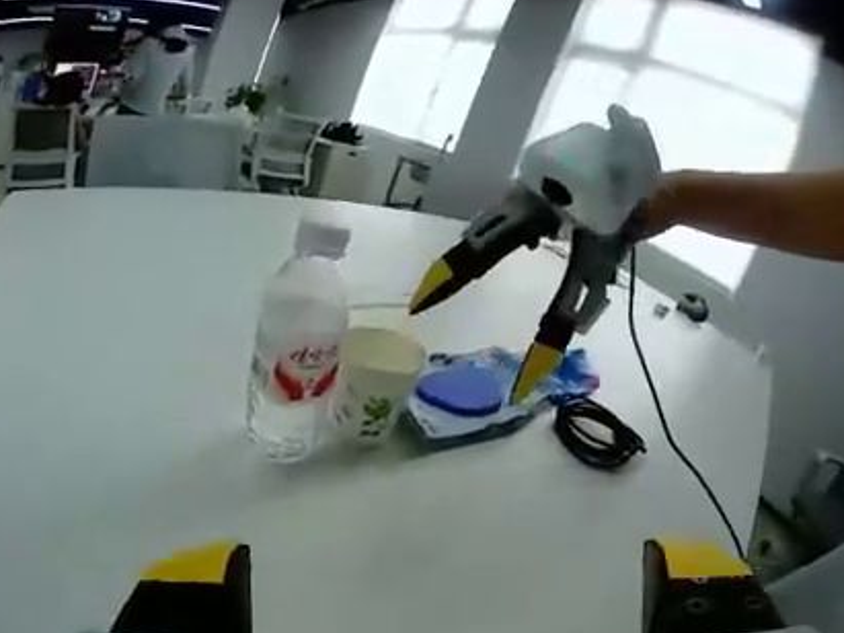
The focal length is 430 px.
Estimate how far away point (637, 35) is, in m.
2.107
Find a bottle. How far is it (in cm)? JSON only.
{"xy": [304, 299], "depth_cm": 24.1}
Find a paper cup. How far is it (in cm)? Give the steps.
Location: (382, 362)
Edge pixels: (371, 445), (386, 329)
Size in the image = √((386 − 371)² + (445 − 329)²) = 117 px
True size ≈ 9.5 cm
Distance from the camera = focal length × true size ÷ size in the image = 430 × 9.5 ÷ 117 = 34.9 cm
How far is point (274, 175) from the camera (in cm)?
292.2
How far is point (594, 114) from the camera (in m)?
2.462
